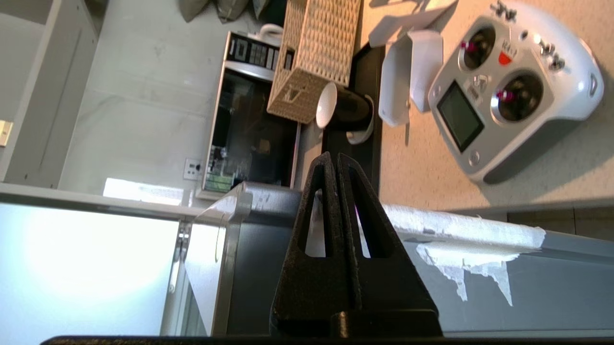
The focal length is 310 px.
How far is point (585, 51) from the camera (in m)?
0.278
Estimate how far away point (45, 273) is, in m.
0.513
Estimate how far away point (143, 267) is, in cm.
57.2
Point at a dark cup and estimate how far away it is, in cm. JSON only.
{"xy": [344, 114], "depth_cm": 60.5}
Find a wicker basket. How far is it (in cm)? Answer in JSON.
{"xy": [320, 24], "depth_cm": 71.8}
